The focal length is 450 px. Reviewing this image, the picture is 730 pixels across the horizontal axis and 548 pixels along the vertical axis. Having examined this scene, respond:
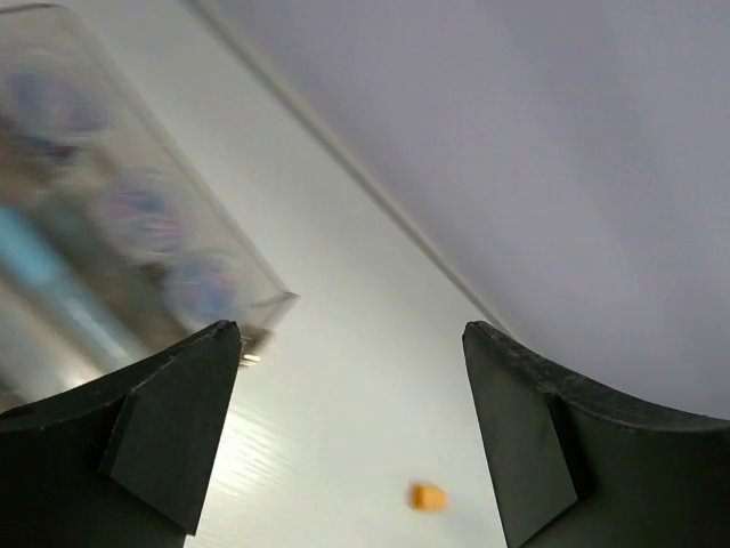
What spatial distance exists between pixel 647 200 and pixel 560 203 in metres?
0.095

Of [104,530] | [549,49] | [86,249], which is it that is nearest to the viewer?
[104,530]

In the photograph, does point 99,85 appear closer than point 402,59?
Yes

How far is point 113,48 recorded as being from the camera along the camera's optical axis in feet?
1.109

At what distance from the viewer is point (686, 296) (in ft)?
2.077

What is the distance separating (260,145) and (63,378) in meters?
0.265

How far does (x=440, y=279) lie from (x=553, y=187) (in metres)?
0.187

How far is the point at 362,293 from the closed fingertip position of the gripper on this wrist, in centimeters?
33.7

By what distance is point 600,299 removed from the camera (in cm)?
68.0

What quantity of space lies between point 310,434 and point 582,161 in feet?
1.351

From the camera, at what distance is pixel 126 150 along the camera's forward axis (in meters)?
0.272

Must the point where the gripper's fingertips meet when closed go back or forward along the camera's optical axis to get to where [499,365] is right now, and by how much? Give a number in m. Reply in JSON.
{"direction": "back", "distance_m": 0.037}

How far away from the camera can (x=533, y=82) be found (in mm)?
444

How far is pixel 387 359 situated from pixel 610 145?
0.335 meters

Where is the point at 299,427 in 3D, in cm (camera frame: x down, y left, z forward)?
(12.4, 5.8, 37.7)

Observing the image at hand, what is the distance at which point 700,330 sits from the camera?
2.250ft

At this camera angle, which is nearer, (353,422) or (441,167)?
(353,422)

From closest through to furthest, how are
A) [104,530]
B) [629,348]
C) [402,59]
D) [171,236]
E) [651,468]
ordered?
1. [651,468]
2. [104,530]
3. [171,236]
4. [402,59]
5. [629,348]

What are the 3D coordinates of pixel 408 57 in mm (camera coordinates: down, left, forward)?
(-226, -41, 451)

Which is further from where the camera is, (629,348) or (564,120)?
(629,348)

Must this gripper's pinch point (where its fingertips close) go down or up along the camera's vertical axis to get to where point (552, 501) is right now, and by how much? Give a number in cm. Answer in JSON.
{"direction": "down", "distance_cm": 2.4}

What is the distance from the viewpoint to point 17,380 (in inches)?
9.43

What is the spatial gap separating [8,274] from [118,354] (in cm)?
7.2

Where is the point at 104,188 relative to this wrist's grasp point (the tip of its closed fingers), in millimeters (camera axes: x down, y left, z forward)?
(-70, 149, 110)

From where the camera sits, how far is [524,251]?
0.635 meters

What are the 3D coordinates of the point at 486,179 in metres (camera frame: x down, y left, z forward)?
(-0.124, -0.146, 0.551)

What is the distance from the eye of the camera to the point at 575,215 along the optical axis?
22.18 inches
